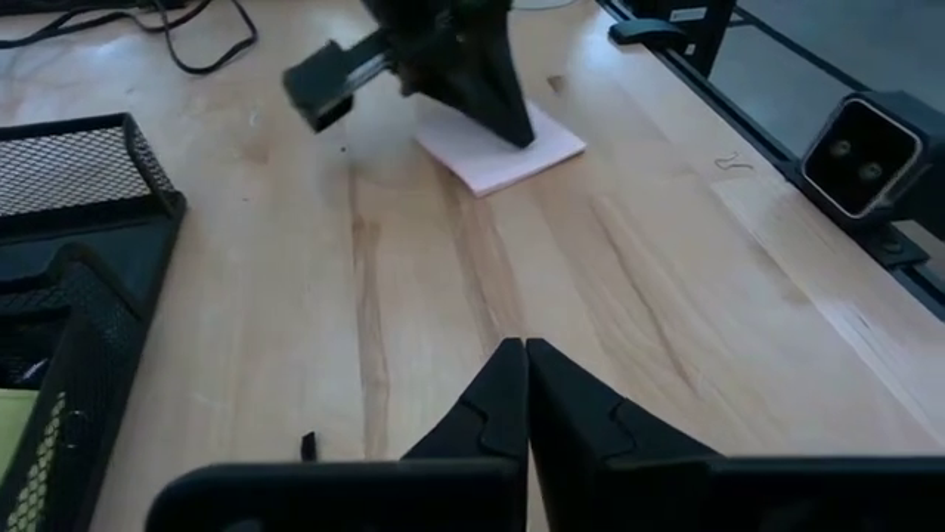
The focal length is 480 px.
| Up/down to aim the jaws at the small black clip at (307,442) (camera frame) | down |
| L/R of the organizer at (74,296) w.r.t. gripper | left |
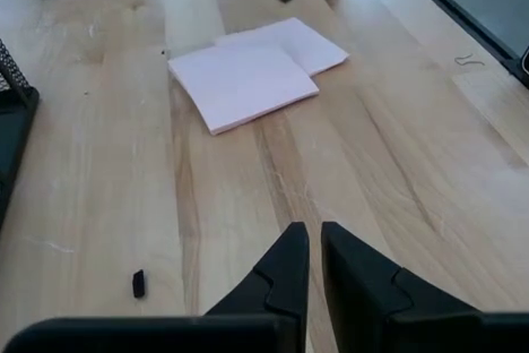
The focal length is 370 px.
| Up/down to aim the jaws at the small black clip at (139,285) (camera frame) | down |
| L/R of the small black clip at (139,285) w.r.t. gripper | left |
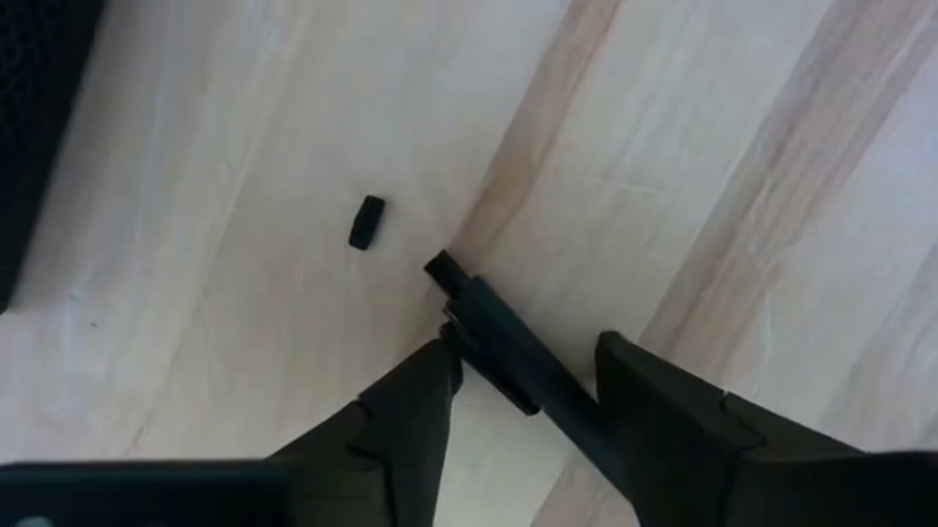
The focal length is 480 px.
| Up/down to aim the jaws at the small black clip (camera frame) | up |
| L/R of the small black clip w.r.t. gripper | left |
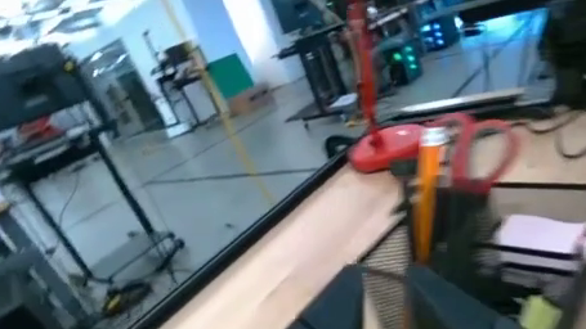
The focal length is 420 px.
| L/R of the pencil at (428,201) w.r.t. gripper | right |
